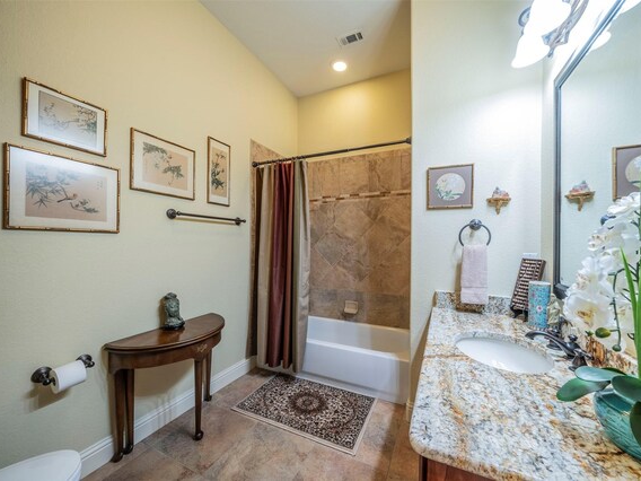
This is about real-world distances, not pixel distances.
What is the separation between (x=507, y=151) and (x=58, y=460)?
8.49ft

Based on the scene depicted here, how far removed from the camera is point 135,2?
60.9 inches

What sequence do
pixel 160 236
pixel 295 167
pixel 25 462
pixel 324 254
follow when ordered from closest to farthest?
pixel 25 462 → pixel 160 236 → pixel 295 167 → pixel 324 254

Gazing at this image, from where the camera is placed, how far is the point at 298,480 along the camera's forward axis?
1274 mm

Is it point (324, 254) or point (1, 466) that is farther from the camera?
point (324, 254)

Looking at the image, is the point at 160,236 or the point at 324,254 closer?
the point at 160,236

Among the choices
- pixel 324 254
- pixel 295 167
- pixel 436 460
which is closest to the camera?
pixel 436 460

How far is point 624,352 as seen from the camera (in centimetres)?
69

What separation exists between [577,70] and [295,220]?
1886 millimetres

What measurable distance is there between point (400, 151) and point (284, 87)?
1.52m

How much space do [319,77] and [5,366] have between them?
3.03 m

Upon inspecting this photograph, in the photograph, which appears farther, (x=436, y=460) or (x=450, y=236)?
(x=450, y=236)

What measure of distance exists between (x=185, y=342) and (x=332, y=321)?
149 cm

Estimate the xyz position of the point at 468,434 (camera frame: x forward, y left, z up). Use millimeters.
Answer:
(510, -326, -420)

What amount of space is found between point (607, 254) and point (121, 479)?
2196 millimetres

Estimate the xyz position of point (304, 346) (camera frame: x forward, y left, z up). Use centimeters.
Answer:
(212, 12, -91)

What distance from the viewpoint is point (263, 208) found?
7.55 feet

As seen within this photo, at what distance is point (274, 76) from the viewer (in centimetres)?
264

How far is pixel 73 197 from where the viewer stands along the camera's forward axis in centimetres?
131

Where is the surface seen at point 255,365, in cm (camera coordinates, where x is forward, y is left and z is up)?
(239, 60, -119)

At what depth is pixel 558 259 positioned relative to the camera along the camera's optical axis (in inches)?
46.7

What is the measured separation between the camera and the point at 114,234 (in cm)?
147

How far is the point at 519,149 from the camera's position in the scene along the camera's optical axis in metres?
1.39
